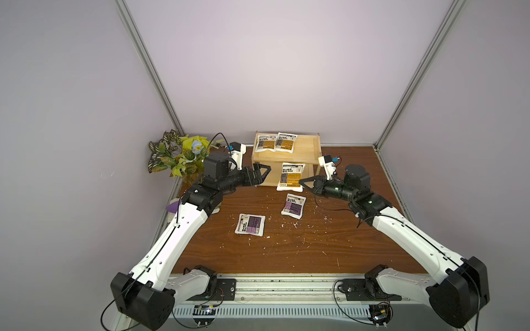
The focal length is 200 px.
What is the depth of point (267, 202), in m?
0.992
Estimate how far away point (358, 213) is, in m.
0.569
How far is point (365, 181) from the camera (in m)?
0.564
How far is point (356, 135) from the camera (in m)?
1.223
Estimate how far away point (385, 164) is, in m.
1.212
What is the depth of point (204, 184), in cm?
55.9
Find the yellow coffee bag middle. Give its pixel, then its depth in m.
(285, 141), 0.930 m
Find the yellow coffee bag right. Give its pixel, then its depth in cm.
(265, 142), 93.3 cm
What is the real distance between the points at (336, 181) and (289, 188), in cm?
17.3
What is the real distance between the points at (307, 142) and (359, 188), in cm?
42.5
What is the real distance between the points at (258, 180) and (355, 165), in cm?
29.9
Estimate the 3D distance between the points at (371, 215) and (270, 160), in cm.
48.7
